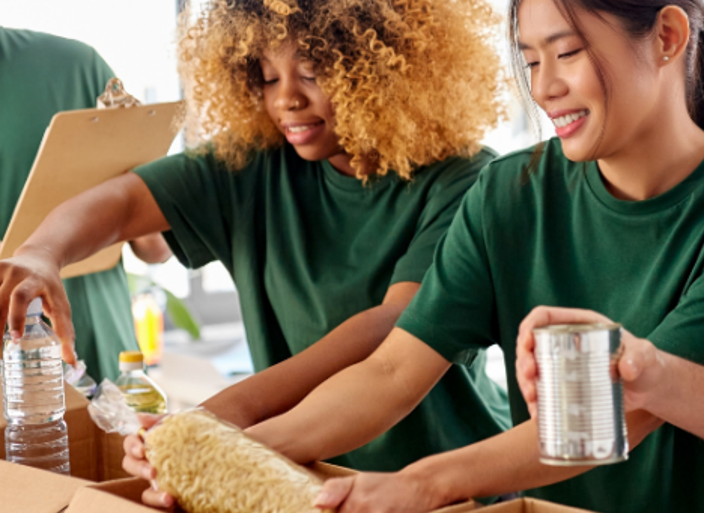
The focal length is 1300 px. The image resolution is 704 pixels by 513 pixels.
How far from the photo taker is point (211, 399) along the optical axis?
2.01 m

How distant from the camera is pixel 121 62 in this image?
440cm

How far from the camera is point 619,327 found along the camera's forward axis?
110 cm

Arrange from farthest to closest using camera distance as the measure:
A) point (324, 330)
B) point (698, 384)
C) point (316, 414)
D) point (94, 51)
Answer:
point (94, 51) → point (324, 330) → point (316, 414) → point (698, 384)

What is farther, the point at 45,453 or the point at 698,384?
the point at 45,453

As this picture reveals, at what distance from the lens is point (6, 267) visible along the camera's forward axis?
194 cm

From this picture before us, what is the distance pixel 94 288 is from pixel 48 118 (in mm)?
376

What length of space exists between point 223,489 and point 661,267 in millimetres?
649

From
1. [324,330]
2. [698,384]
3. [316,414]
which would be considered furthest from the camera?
[324,330]

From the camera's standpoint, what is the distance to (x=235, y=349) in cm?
437

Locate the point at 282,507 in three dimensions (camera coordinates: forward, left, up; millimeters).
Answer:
(1299, 67, -246)

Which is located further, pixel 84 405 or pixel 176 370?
pixel 176 370

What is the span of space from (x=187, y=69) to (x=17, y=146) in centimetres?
68

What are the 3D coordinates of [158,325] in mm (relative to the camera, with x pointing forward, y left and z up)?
(4016, 577, -207)

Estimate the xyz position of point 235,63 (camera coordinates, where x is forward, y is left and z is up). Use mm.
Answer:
(2144, 188, 315)

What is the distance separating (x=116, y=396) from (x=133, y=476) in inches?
9.9

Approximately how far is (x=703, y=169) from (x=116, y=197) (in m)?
1.02

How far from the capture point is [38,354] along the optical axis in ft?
5.84

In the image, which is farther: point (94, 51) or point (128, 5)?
point (128, 5)

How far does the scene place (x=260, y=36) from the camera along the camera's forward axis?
2090 mm

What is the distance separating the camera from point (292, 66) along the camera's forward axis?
205 centimetres

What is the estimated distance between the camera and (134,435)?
1.46 meters

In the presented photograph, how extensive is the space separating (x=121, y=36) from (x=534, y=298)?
115 inches
